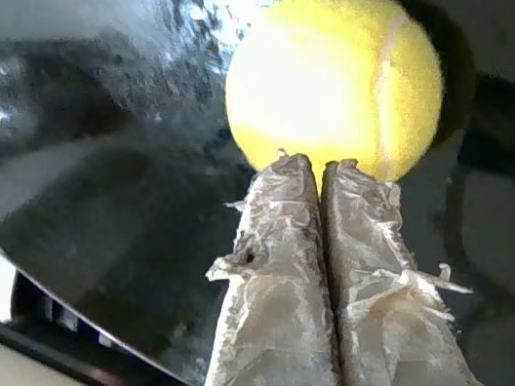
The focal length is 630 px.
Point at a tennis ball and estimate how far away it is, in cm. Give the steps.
Position in the image: (335, 71)
Opposite edges: (225, 80), (444, 83)
Size in the image = √((444 - 225)² + (83 - 80)²) = 219 px
True size ≈ 6.6 cm
Depth = focal length · true size / size in the image = 630 · 6.6 / 219 = 19.0 cm
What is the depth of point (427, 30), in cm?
21.4
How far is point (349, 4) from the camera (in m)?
0.18
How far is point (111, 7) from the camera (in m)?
0.27
